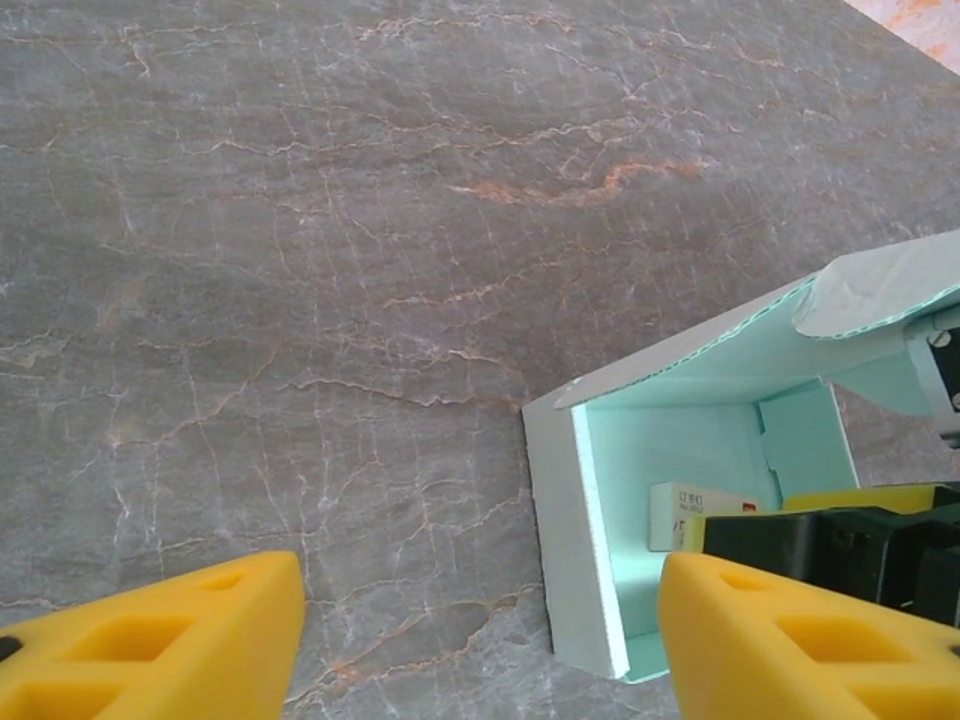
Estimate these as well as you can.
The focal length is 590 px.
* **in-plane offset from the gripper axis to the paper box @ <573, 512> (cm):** right by 3.4, then down by 7.2
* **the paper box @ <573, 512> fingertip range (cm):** 12.9
